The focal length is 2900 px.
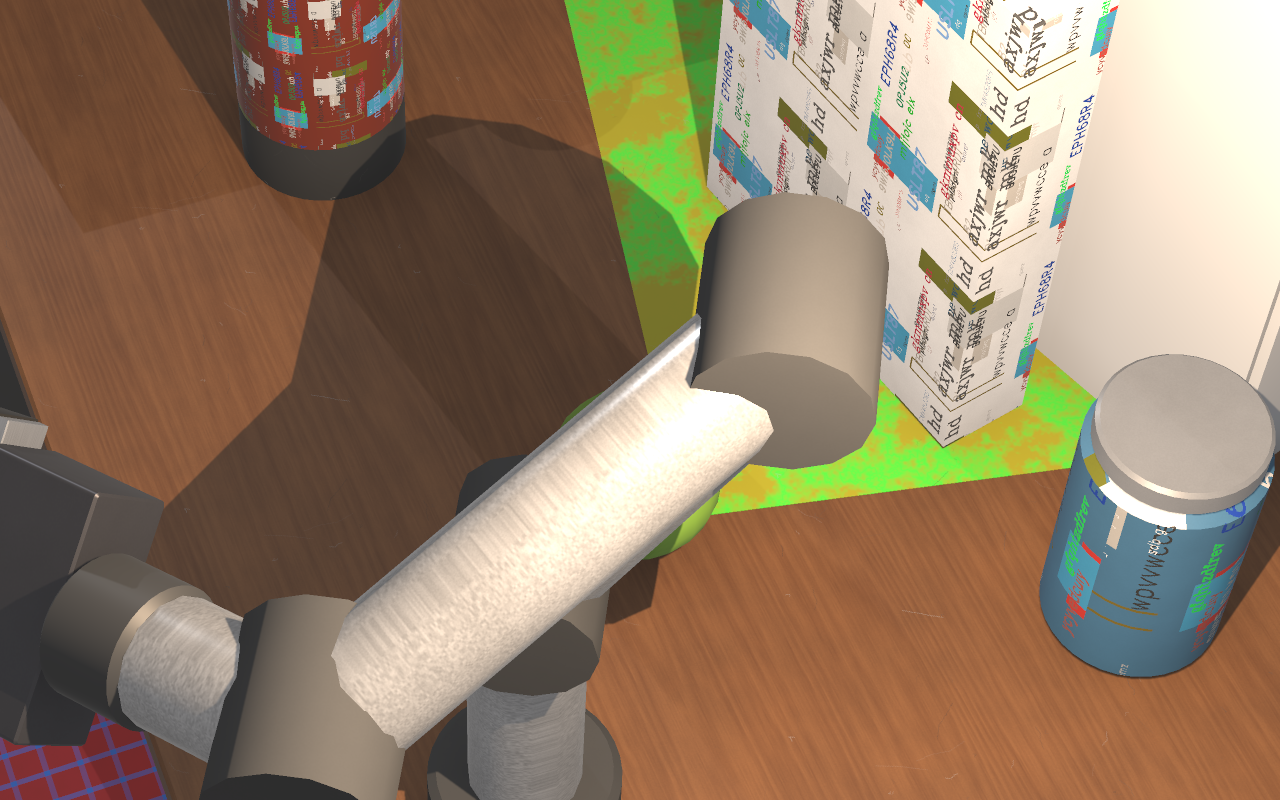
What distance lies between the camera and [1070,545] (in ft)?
4.38

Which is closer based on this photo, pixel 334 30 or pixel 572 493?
pixel 572 493

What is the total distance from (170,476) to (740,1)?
1.197ft

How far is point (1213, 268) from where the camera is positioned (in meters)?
1.35

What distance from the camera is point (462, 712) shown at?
1315 mm

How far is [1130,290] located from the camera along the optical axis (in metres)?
1.41

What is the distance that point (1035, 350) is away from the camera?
1.50 m

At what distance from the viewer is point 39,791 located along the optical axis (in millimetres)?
2349

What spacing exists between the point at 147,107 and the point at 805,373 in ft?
2.25

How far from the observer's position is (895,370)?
146.1cm

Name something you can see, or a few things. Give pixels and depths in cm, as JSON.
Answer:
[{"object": "jar", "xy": [1157, 514], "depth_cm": 127.5}]

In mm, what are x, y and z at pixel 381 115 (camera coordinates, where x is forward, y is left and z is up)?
(1508, 134, 148)

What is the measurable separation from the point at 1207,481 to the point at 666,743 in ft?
0.91

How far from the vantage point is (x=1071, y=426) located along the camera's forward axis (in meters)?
1.47

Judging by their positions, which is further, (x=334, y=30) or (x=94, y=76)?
(x=94, y=76)

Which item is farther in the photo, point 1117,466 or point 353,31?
point 353,31

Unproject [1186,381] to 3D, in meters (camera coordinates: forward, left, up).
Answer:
(1.299, -0.245, 0.008)

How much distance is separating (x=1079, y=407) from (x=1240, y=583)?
12.6cm
